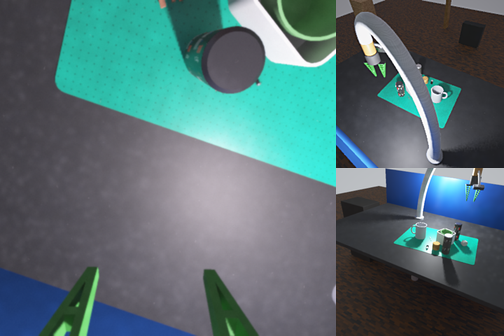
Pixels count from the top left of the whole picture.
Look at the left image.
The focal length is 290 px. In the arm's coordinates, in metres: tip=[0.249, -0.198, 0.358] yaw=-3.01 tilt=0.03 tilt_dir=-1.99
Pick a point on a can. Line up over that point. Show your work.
Can: pixel (226, 59)
Where the gripper would land: (149, 124)
Gap right in the picture ≈ 0.062 m
Gap up in the picture ≈ 0.089 m
Picture right, in the arm's axes = (cos(yaw), sin(yaw)) = (cos(-3.01), sin(-3.01)) = (-0.991, -0.131)
Picture up, in the arm's axes = (-sin(yaw), cos(yaw)) = (0.131, -0.991)
Move = gap right · picture right + gap up · picture up = 0.062 · (-0.991, -0.131) + 0.089 · (0.131, -0.991) = (-0.050, -0.096) m
New position = tip + move = (0.249, -0.198) + (-0.050, -0.096) = (0.199, -0.294) m
Distance to move = √((-0.050)² + (-0.096)²) = 0.108 m
Lined up already (within 0.02 m)? 0.108 ≥ 0.02, so no
